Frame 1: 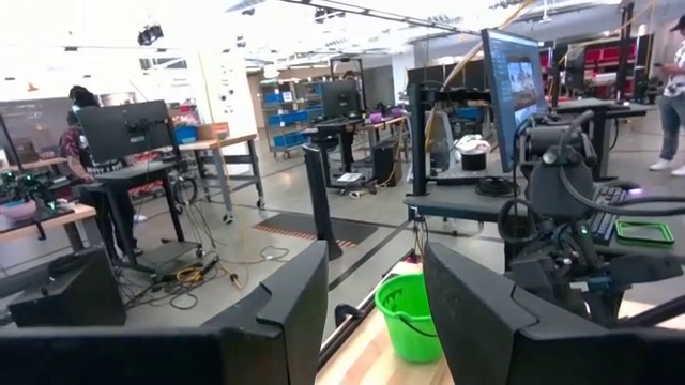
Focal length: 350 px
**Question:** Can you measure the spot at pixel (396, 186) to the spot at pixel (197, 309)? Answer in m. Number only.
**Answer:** 3.13

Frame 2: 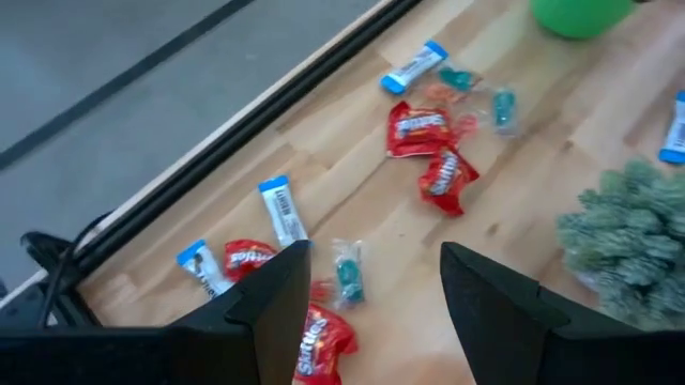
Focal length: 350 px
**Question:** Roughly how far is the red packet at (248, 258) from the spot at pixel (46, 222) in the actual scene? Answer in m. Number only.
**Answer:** 1.38

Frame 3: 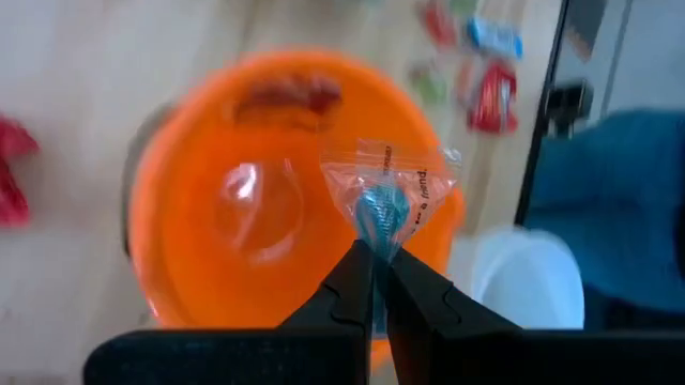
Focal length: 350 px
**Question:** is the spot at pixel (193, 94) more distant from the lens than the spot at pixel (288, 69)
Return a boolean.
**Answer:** false

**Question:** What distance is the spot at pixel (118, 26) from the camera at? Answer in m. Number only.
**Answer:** 0.24

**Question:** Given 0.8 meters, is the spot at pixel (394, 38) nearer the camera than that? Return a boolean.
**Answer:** true

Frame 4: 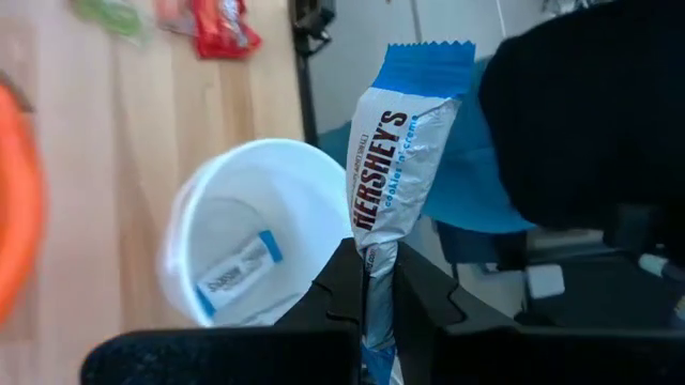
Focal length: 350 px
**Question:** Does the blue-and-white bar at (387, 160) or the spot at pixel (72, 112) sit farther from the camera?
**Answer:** spot at pixel (72, 112)

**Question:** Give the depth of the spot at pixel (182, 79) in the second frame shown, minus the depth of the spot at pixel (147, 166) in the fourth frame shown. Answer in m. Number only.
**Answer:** 1.21

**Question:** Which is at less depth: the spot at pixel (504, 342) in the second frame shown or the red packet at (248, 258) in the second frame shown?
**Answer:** spot at pixel (504, 342) in the second frame shown

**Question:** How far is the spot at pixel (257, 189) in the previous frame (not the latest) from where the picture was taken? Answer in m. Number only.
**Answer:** 0.28

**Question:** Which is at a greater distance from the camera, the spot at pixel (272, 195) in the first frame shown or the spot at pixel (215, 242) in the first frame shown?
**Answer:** spot at pixel (272, 195) in the first frame shown

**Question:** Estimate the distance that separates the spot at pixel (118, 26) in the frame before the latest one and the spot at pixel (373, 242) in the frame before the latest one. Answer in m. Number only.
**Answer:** 0.25

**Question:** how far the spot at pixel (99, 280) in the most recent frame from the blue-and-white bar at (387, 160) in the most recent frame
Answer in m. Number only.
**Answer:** 0.25

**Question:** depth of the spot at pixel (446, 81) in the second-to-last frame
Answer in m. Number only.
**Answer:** 0.38

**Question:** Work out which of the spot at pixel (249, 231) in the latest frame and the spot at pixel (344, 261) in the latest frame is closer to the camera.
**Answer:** spot at pixel (344, 261) in the latest frame

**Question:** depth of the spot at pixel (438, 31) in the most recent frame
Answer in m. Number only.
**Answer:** 2.63

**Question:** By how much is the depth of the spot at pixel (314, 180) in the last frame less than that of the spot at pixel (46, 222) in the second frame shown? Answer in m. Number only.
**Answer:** 1.00

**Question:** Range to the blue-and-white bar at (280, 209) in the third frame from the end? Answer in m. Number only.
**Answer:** 0.38

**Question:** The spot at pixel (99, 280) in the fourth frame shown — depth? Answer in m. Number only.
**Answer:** 0.24

